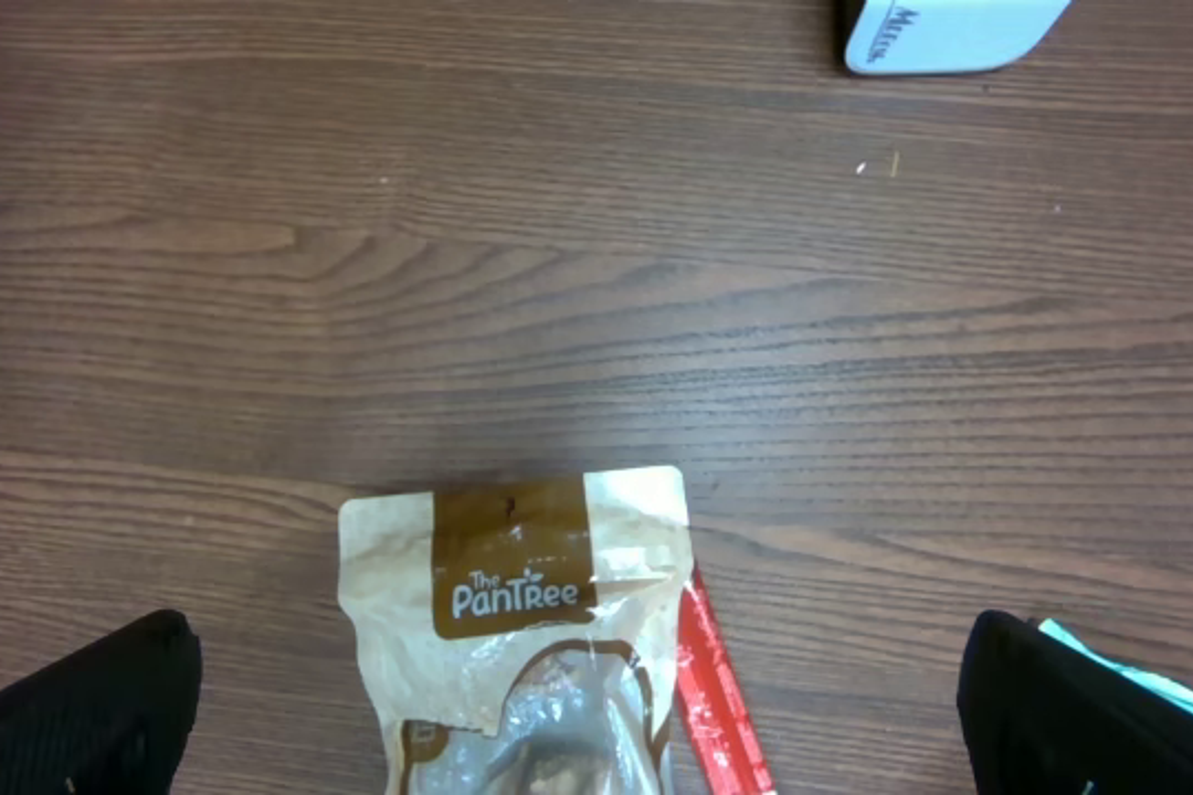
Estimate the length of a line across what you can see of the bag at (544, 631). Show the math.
Actual span ≈ 14.1 cm
Endpoints: (356, 631), (674, 631)
Span in pixels = 674 - 356 = 318 px
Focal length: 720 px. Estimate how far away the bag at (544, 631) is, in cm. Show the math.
Distance from the camera = focal length * actual span / span in pixels = 720 * 14.1 / 318 = 31.9 cm
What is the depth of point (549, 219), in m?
0.353
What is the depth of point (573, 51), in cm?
36.2
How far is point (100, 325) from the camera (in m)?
0.352
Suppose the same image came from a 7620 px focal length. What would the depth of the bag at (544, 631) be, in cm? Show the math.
Distance from the camera = focal length * actual span / span in pixels = 7620 * 14.1 / 318 = 337.9 cm
